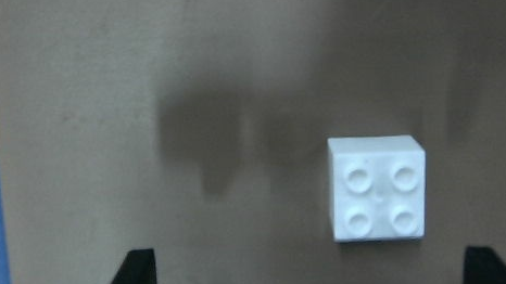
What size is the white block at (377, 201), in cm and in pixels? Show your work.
True size ≈ 3.5 cm
Endpoints: (376, 137), (379, 238)
Size in the image = √((379 - 376)² + (238 - 137)²) = 101 px
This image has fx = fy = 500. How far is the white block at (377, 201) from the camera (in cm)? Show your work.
Depth = focal length × true size / size in the image = 500 × 3.5 / 101 = 17.3 cm
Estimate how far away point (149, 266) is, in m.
0.136
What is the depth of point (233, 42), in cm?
18.1
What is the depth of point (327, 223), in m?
0.192
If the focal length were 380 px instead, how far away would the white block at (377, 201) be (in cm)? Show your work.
Depth = focal length × true size / size in the image = 380 × 3.5 / 101 = 13.2 cm
